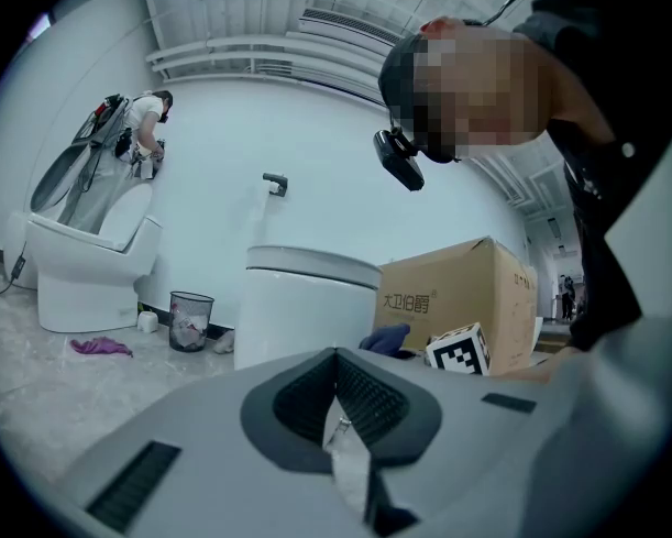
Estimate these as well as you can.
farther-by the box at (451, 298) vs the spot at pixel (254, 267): 23 centimeters.
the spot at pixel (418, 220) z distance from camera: 136 centimeters.
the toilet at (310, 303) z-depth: 26 centimeters.
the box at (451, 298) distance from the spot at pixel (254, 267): 62 centimeters.
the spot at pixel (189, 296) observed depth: 71 centimeters.
